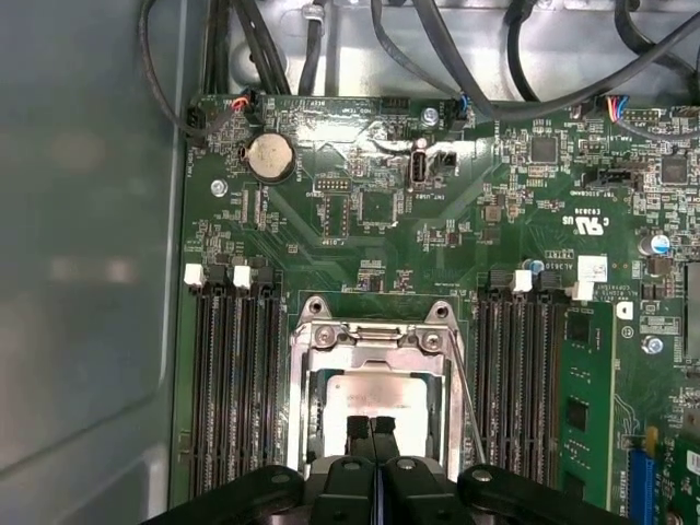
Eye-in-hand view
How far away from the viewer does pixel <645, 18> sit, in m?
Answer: It's about 0.210 meters away.
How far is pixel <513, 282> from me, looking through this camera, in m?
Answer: The camera is 0.176 meters from pixel <513, 282>.
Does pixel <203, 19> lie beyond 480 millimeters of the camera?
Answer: no
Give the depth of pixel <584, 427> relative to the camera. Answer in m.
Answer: Around 0.166 meters.
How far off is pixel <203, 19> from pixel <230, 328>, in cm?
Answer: Approximately 15.3 centimeters.
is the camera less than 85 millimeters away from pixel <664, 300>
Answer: no
